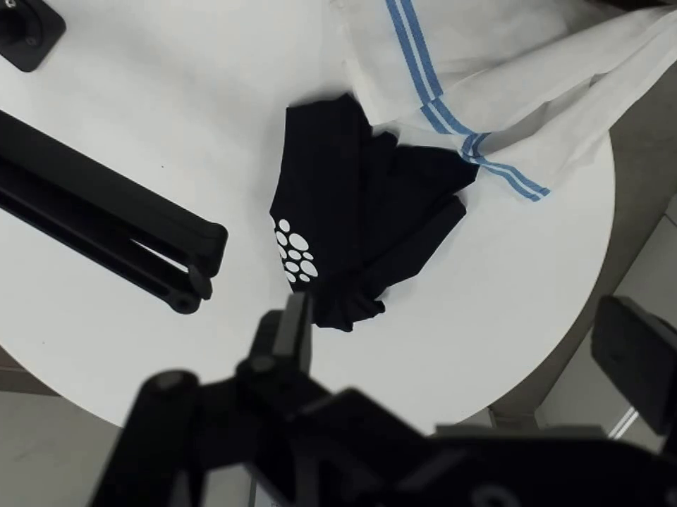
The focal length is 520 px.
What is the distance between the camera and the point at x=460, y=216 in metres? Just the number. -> 0.650
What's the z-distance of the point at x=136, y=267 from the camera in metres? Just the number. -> 0.423
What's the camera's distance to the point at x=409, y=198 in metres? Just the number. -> 0.636
